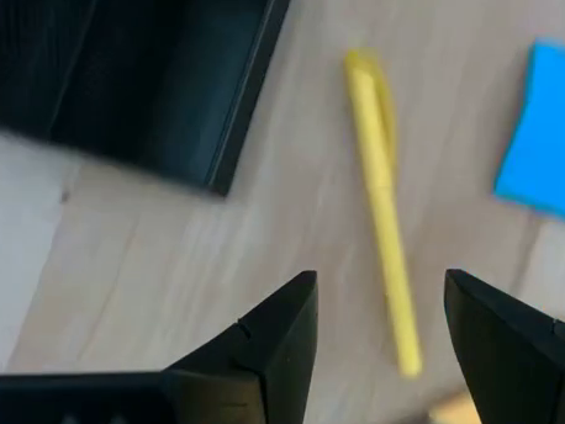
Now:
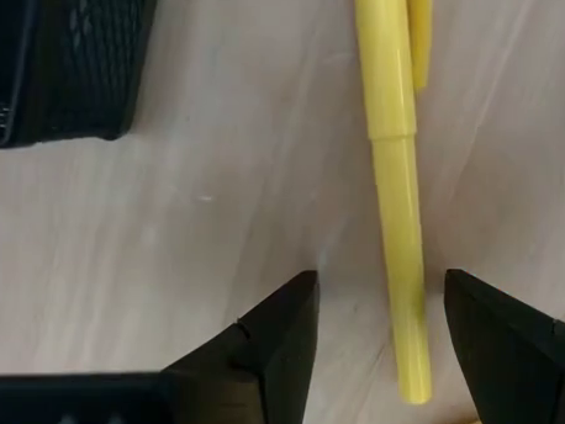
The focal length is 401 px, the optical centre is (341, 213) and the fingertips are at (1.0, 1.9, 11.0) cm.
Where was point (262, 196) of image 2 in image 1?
[302, 241]
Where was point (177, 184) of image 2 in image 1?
[251, 235]
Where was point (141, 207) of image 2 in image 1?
[227, 250]
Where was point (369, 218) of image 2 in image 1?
[364, 251]
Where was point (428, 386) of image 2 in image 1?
[415, 364]
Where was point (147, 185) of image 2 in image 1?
[233, 232]
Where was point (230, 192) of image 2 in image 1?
[282, 237]
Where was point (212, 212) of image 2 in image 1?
[271, 251]
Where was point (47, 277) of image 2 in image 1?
[163, 298]
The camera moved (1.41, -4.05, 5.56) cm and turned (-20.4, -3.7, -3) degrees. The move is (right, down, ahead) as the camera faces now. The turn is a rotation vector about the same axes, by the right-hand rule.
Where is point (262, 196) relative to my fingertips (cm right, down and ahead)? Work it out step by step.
In image 1: (302, 241)
Lens distortion: small
With the camera's turn undone = (302, 241) rotated by (20.4, 3.7, 3) degrees = (330, 94)
Shift in y = 94 - 196 = -102 px
Pixels from centre = 94 - 213 = -119 px
Depth = (focal length × move down - pixels from centre × move ahead) / shift = (401 × (-4.05) - (-119) × 5.56) / (-102) = (-1624.05 - (-661.64)) / (-102) = -962.41 / (-102) = 9.4 cm
Right of the camera = (x - centre x) × depth / focal length = (262 - 341) × 9.4 / 401 = -1.9 cm
Down from the camera = (y - centre y) × depth / focal length = (196 - 213) × 9.4 / 401 = -0.4 cm
Offset = (right, down, depth) - fingertips = (-1.9, -0.4, 9.4) - (1.0, 1.9, 11.0) = (-2.9, -2.3, -1.6) cm
Between the fingers? no
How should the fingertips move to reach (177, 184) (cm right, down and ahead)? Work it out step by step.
In image 1: (251, 235)
Lens distortion: small
With the camera's turn undone = (251, 235) rotated by (20.4, 3.7, 3) degrees = (277, 85)
Shift in x = 277 - 177 = 100 px
Pixels from centre = 277 - 341 = -64 px
Depth = (focal length × move right - pixels from centre × move ahead) / shift = (401 × 1.41 - (-64) × 5.56) / 100 = (565.41 - (-355.84)) / 100 = 921.25 / 100 = 9.2 cm
Right of the camera = (x - centre x) × depth / focal length = (177 - 341) × 9.2 / 401 = -3.8 cm
Down from the camera = (y - centre y) × depth / focal length = (184 - 213) × 9.2 / 401 = -0.7 cm
Offset = (right, down, depth) - fingertips = (-3.8, -0.7, 9.2) - (1.0, 1.9, 11.0) = (-4.8, -2.6, -1.8) cm
Between the fingers? no
